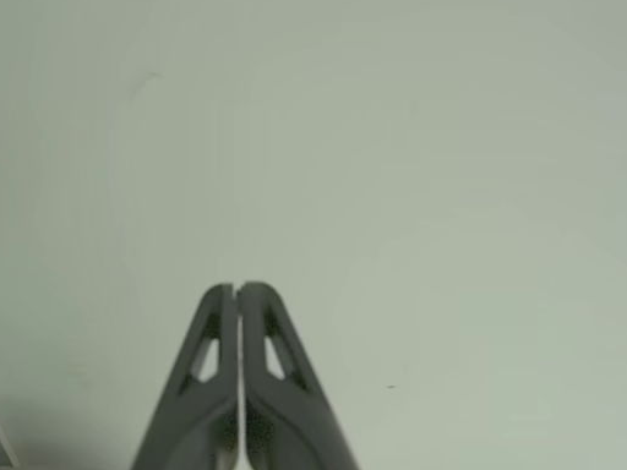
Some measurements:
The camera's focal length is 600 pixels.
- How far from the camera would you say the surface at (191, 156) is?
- 57.9 centimeters or so.
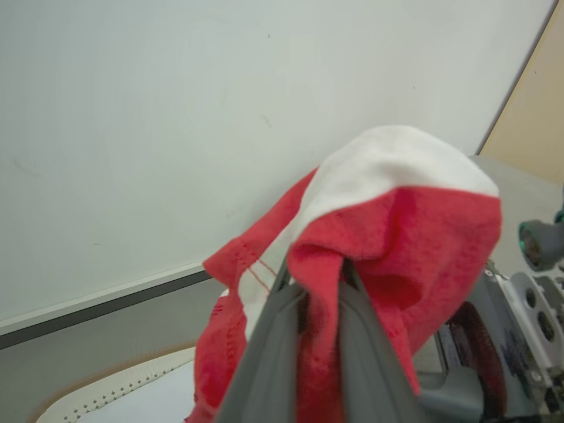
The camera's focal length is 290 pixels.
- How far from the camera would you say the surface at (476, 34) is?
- 94.4 centimeters or so.
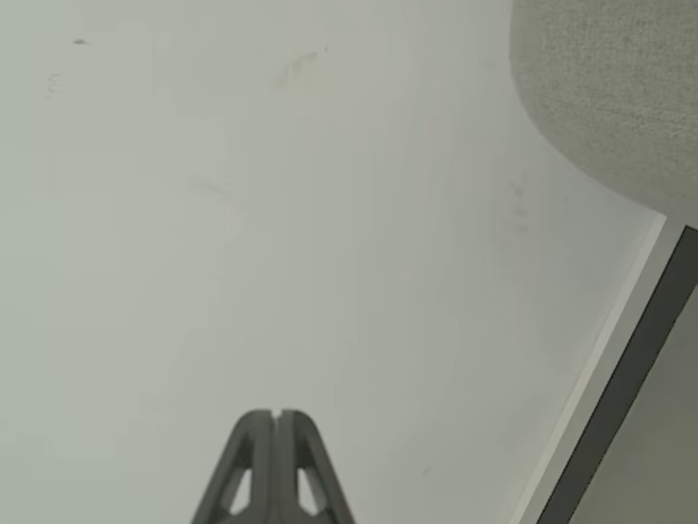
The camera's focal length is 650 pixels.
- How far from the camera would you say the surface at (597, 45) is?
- 31.7 centimeters or so.
